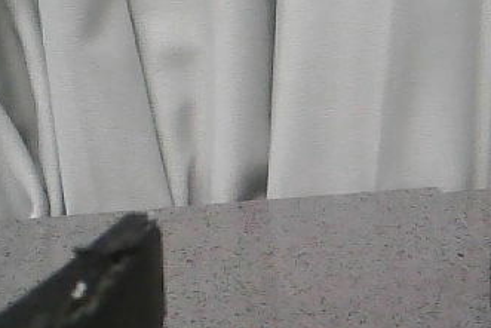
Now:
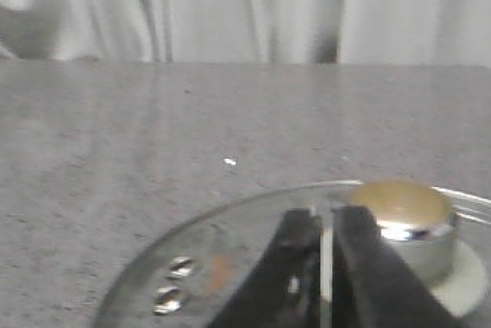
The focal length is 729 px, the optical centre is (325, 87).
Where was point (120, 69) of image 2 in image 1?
[5, 234]
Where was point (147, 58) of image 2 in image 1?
[35, 214]
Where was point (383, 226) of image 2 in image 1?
out of view
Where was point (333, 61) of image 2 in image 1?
[261, 196]
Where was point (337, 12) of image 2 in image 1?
[266, 141]
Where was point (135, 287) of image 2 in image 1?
out of view
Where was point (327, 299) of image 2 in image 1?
out of view
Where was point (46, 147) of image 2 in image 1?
out of view
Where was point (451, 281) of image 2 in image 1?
out of view
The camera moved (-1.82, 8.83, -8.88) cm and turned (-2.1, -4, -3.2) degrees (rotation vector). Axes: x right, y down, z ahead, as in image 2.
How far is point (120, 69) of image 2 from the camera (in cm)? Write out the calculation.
Same point in image 1: (5, 234)
Lens distortion: small
Corrected for the turn = (5, 234) rotated by (2.1, 4, 3.2) degrees = (59, 187)
Shift in y = 187 - 69 = 118 px
Pixels from centre = 187 - 87 = 100 px
Depth = (focal length · move down - pixels from centre · move ahead) / shift = (729 · 8.83 - 100 · (-8.88)) / 118 = (6437.07 - (-888)) / 118 = 7325.07 / 118 = 62.1 cm
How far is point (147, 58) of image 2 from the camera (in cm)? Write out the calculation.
Same point in image 1: (35, 214)
Lens distortion: small
Corrected for the turn = (35, 214) rotated by (2.1, 4, 3.2) degrees = (88, 169)
Shift in y = 169 - 58 = 111 px
Pixels from centre = 169 - 87 = 82 px
Depth = (focal length · move down - pixels from centre · move ahead) / shift = (729 · 8.83 - 82 · (-8.88)) / 111 = (6437.07 - (-728.16)) / 111 = 7165.23 / 111 = 64.6 cm
